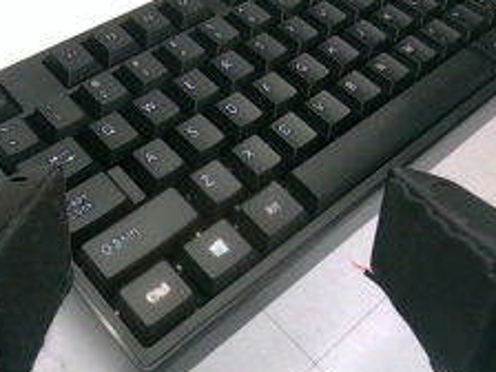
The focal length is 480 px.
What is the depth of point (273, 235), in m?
0.15
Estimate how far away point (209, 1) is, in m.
0.21
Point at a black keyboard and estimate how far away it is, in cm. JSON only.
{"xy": [226, 114], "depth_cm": 17.4}
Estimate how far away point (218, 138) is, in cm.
16.8
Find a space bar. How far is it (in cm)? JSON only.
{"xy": [333, 171], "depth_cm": 16.7}
